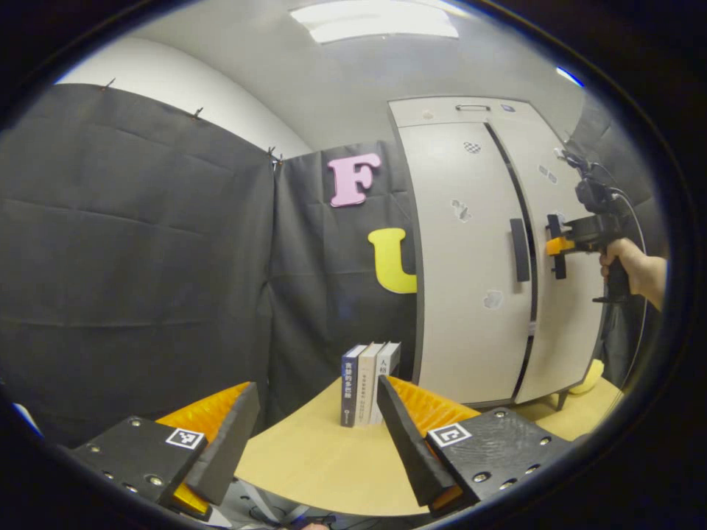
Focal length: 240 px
Q: What's the depth of the shoe cabinet located at (463,294) in this frame? Measure in millimetres. Just the number.
A: 472
Q: Checking: how far is point (241,193) from my camera right now? Measure in millimetres. Just the number.
A: 1002
Q: Need depth of point (276,395) from the camera. Measure in millimetres. Just the number.
A: 1083
Q: Estimate how far from the lens point (387,211) is. Measure in millimetres. Just the number.
A: 1076
Q: How much distance separates the camera from point (476,140)? Measure in millimetres. Just the number.
A: 468
Q: Measure how far point (241,193) and the shoe cabinet located at (463,294) are from each other. Measure in millimetres. Just the number.
A: 1051
Q: what is distance between point (476,140) and point (387,211)
Measure in millimetres. Just the number.
A: 636
